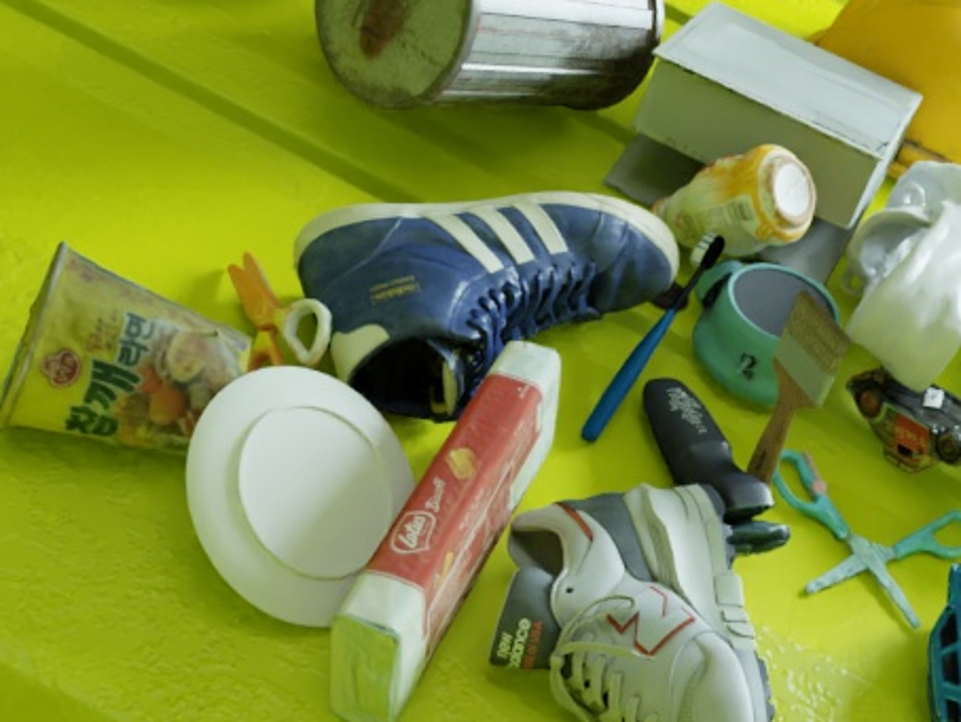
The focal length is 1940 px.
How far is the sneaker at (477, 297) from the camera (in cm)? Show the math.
Edge pixels: (299, 283), (679, 258)
Actual size parallel to the image plane ≈ 21.5 cm
Apparent size = sqrt((679 - 299)^2 + (283 - 258)^2) = 381 px
Distance = focal length * actual size / apparent size = 1940 * 21.5 / 381 = 109.5 cm
